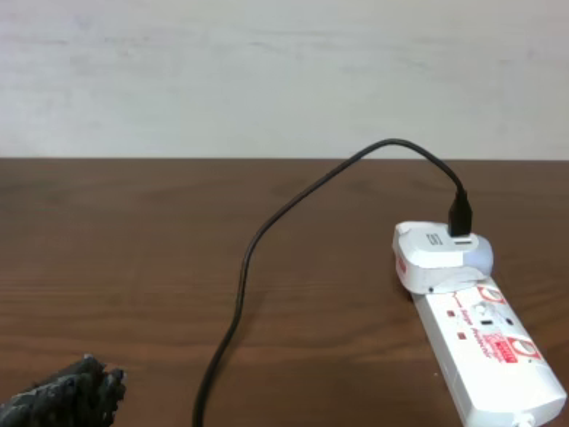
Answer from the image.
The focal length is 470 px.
How much extra distance from the camera does the surface at <72, 40> have compared with the surface at <403, 236>? Measure in inches.
Answer: The offset in depth of the surface at <72, 40> relative to the surface at <403, 236> is 8.1 inches.
Which is farther out, the surface at <533, 72> or the surface at <95, 398>?
Answer: Of the two, the surface at <533, 72> and the surface at <95, 398>, the farther is the surface at <533, 72>.
Looking at this photo, what's the depth of the surface at <15, 416>? Measure in inches.
Answer: The camera is separated from the surface at <15, 416> by 3.0 inches.
How far does the surface at <186, 314> sit from the surface at <403, 236>? Measure in inches.
Answer: A straight line from the surface at <403, 236> to the surface at <186, 314> would be 7.0 inches long.
Which is more close to camera, the surface at <186, 314> or the surface at <271, 197>?
Answer: Comparing the surface at <186, 314> and the surface at <271, 197>, the smaller distance from the camera belongs to the surface at <186, 314>.
What is the true 3D distance from the surface at <72, 40> to the surface at <15, 416>? Measure in inches.
Answer: Straight-line distance, the surface at <72, 40> to the surface at <15, 416>: 22.6 inches.
